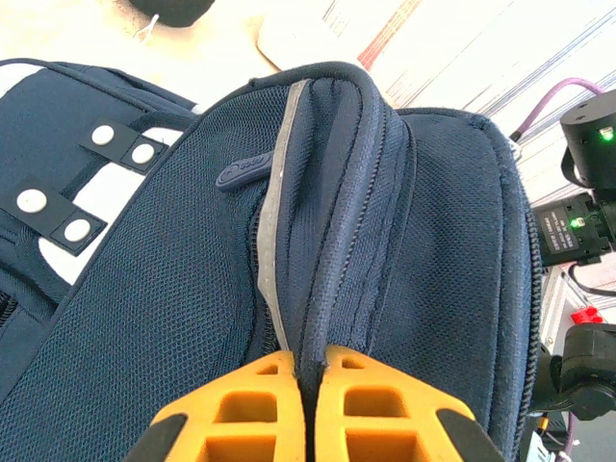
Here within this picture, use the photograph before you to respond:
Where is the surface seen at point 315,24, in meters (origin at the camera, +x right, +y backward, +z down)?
(0.018, -0.646, -0.356)

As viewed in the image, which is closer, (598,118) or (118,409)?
(118,409)

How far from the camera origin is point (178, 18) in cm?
45.2

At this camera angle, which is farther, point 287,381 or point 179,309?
point 179,309

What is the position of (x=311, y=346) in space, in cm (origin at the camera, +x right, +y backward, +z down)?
(0.1, -7.9, 2.4)

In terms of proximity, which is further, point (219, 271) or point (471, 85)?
point (471, 85)

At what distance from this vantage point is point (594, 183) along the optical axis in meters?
0.281

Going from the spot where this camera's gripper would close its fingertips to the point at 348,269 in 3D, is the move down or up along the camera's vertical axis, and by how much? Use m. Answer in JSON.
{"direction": "up", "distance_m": 0.024}

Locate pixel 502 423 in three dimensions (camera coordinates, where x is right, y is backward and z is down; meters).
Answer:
(0.049, -0.092, 0.047)

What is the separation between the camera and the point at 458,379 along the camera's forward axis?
0.099m

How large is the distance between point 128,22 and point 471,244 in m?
0.483

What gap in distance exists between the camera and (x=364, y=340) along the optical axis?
0.106 metres

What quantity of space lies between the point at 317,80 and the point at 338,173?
48mm

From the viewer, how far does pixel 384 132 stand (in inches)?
4.13

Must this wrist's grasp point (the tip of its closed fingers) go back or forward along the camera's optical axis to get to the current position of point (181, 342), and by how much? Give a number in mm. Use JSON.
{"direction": "forward", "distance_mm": 33}

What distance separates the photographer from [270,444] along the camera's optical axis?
0.188ft

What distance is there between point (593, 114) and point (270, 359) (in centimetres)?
29.5

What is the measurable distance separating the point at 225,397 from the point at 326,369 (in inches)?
0.83

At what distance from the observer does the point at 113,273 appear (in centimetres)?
14.1

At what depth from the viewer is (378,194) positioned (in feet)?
0.346

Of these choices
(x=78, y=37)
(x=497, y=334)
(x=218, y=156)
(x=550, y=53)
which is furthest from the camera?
(x=550, y=53)

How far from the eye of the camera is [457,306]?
0.349ft

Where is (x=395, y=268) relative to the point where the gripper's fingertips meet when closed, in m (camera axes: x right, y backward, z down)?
(0.025, -0.021, -0.023)

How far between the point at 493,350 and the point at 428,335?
17mm

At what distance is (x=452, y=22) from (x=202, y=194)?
0.621 meters

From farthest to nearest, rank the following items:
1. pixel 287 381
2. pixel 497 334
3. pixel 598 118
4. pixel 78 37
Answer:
pixel 78 37 → pixel 598 118 → pixel 497 334 → pixel 287 381

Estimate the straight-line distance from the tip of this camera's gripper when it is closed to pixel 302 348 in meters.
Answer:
0.016
